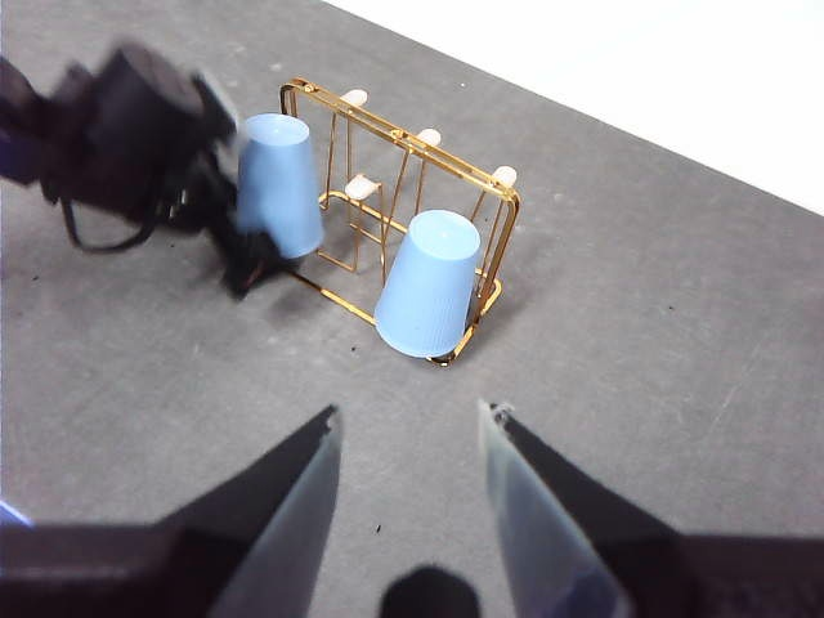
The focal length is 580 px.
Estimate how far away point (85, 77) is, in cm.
38.4
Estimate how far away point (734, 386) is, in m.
0.579
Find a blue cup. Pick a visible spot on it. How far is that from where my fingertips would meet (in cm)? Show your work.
Where the fingertips would meet: at (421, 419), depth ≈ 13.4 cm
Blue cup: at (421, 308), depth ≈ 45.9 cm
Ahead = object depth − fingertip depth = 45.9 − 13.4 = 32.5 cm
Right of the fingertips ≈ 0.0 cm
Down from the fingertips ≈ -2.5 cm
Distance = √(ahead² + right² + down²) = √(32.5² + 0.0² + (-2.5)²) = 32.6 cm
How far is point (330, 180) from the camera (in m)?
0.668
